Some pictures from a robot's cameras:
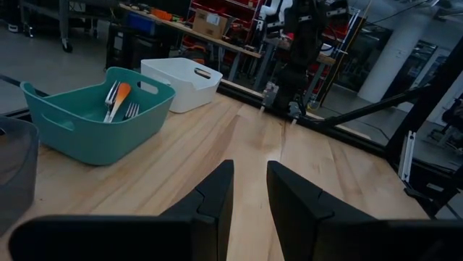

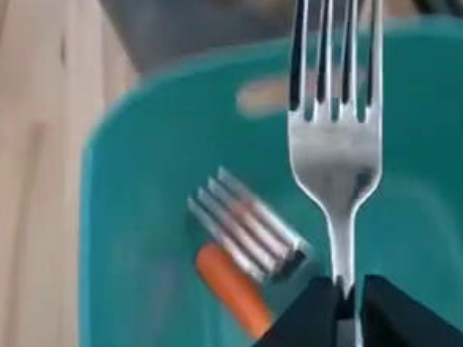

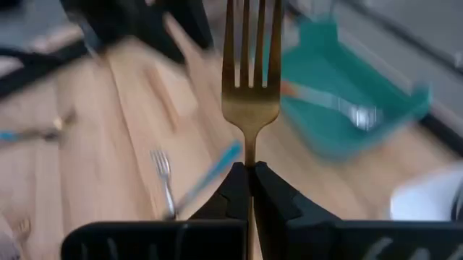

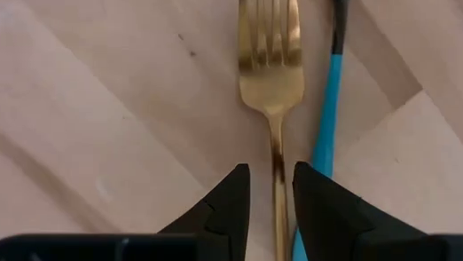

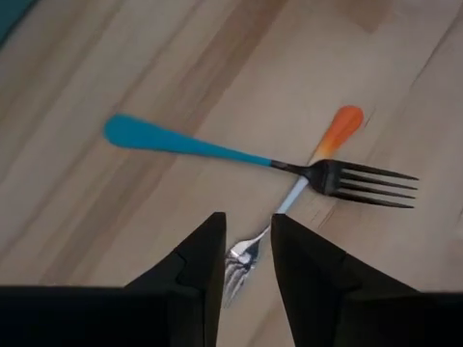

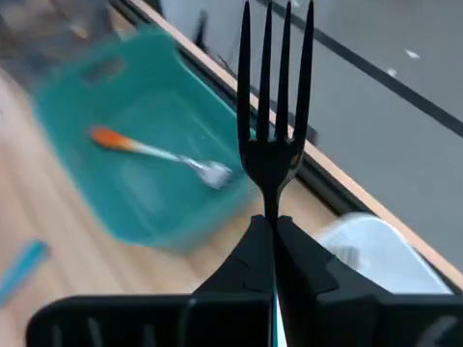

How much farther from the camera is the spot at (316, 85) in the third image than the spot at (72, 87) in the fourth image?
27 centimetres
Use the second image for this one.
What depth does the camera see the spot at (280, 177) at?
22 centimetres
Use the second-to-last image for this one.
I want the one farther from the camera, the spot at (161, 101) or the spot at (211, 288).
The spot at (161, 101)
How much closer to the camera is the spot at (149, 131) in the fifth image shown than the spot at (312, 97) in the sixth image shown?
123 centimetres
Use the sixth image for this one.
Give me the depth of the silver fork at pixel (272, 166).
10 centimetres
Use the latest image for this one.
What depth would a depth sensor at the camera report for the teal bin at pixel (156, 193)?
31 centimetres
